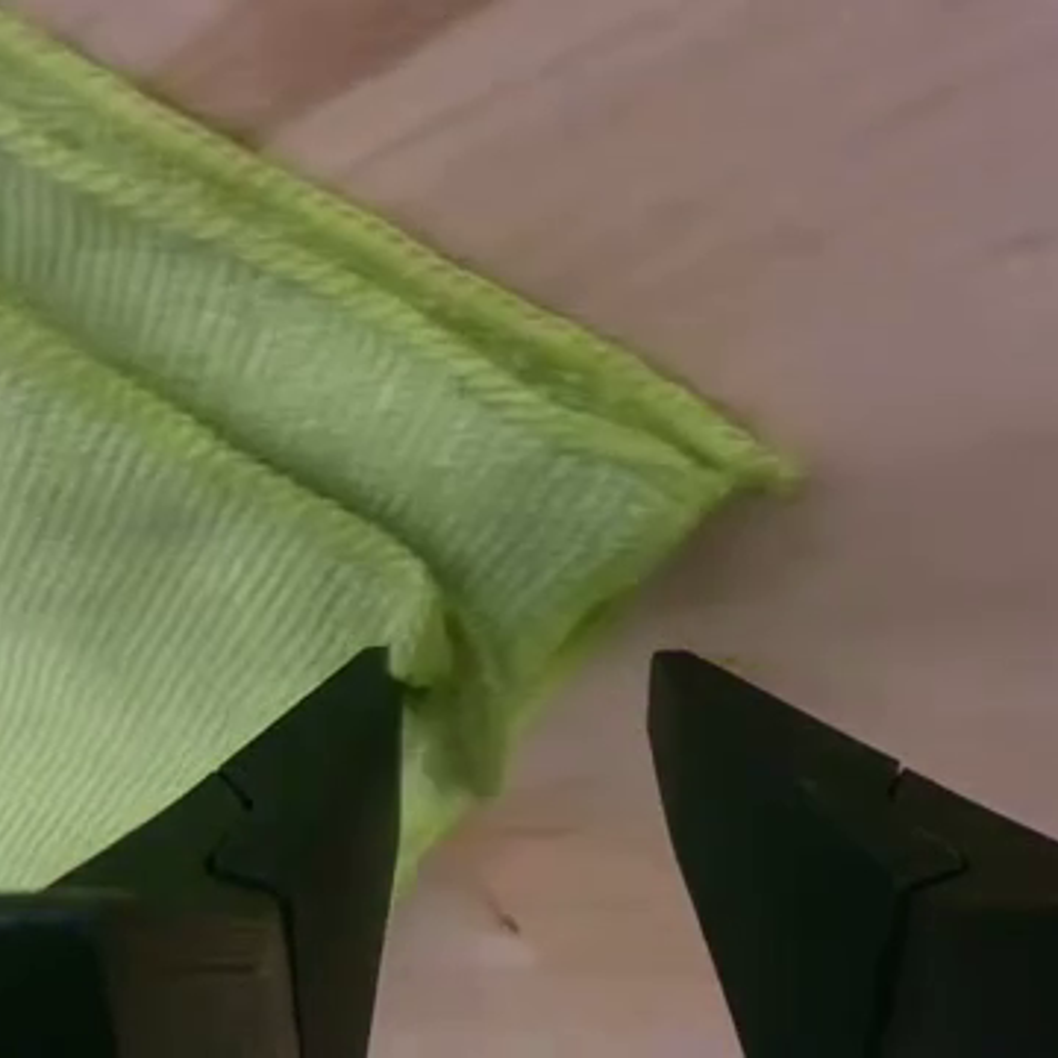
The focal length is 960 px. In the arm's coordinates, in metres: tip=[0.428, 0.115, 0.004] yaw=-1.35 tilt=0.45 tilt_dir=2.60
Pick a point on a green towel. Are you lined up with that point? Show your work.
Green towel: at (36, 436)
Going straight down, the gripper lands at: (555, 681)
Gap right in the picture ≈ -0.059 m
Gap up in the picture ≈ 0.024 m
Picture right, in the arm's axes = (cos(yaw), sin(yaw)) = (cos(-1.35), sin(-1.35)) = (0.219, -0.976)
Picture up, in the arm's axes = (-sin(yaw), cos(yaw)) = (0.976, 0.219)
Move = gap right * picture right + gap up * picture up = -0.059 * (0.219, -0.976) + 0.024 * (0.976, 0.219) = (0.011, 0.063) m
Target = tip + move = (0.428, 0.115) + (0.011, 0.063) = (0.439, 0.178) m
Distance to move = sqrt(0.011^2 + 0.063^2) = 0.064 m
Lined up (within 0.02 m)? 0.064 >= 0.02, so no
